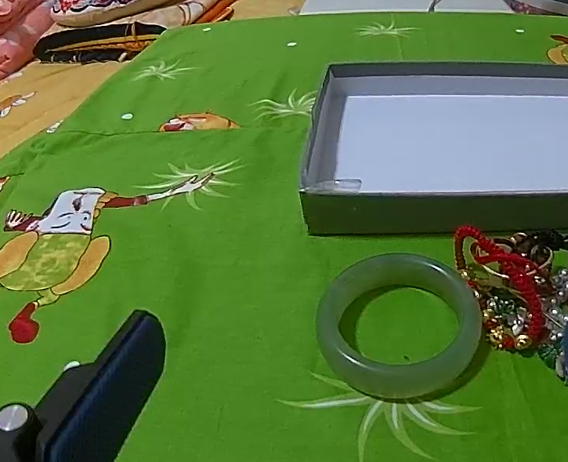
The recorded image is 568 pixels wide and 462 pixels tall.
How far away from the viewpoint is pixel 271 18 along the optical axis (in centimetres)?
59.8

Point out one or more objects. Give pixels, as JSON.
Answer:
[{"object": "jade bangle", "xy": [400, 338]}]

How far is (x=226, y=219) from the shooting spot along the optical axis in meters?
0.31

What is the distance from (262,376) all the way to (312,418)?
3.3cm

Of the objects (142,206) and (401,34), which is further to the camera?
(401,34)

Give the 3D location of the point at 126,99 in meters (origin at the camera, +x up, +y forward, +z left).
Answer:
(0.128, 0.463, 0.164)

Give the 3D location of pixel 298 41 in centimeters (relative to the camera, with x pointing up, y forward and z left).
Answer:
(21.6, 52.7, -1.2)

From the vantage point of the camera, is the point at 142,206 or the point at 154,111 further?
the point at 154,111

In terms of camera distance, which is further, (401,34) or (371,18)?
(371,18)

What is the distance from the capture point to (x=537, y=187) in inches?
11.17

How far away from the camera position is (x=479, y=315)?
0.694ft

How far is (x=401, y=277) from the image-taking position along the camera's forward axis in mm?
246

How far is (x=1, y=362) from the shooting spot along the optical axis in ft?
0.80

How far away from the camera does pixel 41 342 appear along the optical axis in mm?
255

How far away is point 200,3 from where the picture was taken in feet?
3.73

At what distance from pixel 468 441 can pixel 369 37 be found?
0.45 m

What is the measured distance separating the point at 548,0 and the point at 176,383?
3.838 feet

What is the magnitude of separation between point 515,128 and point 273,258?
0.701ft
